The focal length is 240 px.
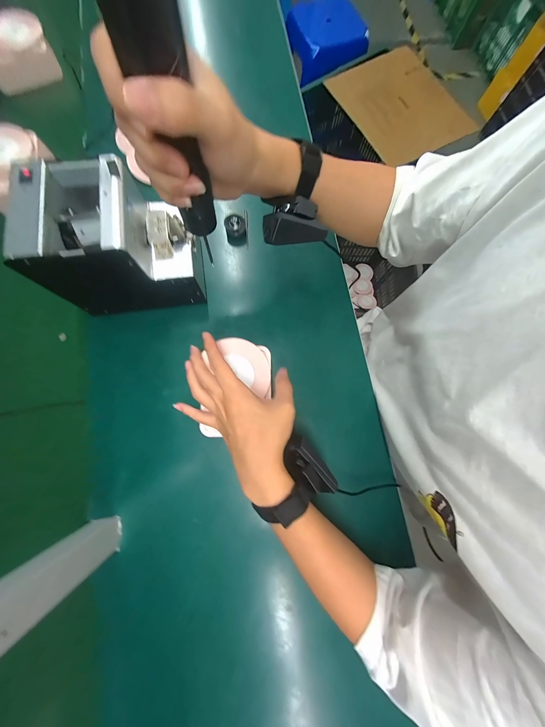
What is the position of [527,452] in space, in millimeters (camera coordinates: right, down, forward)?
(172, 60, 159)

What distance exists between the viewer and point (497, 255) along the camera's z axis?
0.194m

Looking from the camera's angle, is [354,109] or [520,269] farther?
[354,109]

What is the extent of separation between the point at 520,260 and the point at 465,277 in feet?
0.163

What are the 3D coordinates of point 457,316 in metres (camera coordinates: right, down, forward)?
(0.173, -0.044, 0.221)

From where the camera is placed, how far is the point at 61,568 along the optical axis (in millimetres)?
246

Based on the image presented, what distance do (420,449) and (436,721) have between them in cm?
21.1

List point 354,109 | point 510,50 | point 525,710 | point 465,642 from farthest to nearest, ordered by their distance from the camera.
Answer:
point 510,50
point 354,109
point 465,642
point 525,710

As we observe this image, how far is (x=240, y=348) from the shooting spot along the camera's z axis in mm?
332

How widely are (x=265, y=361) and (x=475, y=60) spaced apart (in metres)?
2.271

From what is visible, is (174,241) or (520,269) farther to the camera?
(174,241)

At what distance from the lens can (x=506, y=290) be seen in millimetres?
181

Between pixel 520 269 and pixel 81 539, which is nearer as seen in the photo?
pixel 520 269

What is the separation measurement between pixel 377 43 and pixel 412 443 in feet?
8.162

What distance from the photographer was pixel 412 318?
0.328m

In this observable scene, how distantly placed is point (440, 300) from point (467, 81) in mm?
2037

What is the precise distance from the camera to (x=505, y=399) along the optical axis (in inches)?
6.80

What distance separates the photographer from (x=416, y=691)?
199 mm

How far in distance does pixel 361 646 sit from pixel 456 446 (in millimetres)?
227

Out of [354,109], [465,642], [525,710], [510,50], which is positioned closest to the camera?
[525,710]

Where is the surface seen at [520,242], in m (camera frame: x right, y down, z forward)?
(0.186, -0.091, 0.177)

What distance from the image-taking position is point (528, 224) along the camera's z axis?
0.568 ft

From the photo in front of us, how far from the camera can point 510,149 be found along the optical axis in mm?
187
